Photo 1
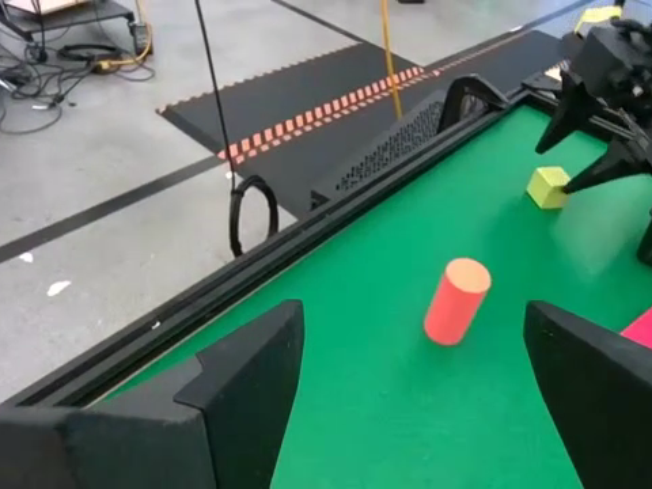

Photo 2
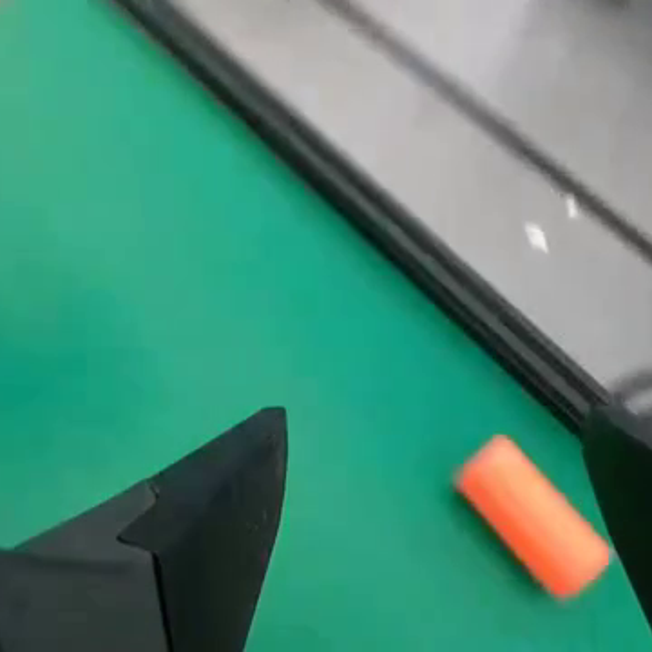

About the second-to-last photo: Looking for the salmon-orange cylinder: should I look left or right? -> right
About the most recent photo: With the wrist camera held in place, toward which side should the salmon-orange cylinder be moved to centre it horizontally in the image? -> left
